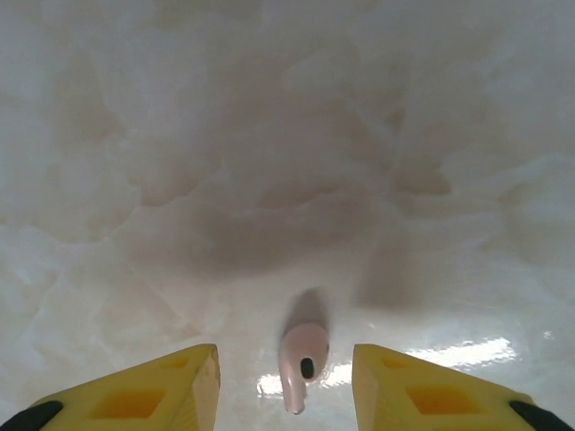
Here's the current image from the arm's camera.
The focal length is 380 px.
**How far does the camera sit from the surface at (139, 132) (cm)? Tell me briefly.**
Around 10.8 centimeters.

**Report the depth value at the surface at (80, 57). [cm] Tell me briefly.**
Its depth is about 10.6 centimeters.

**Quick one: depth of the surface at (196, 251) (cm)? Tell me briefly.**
Somewhere near 11.4 centimeters.

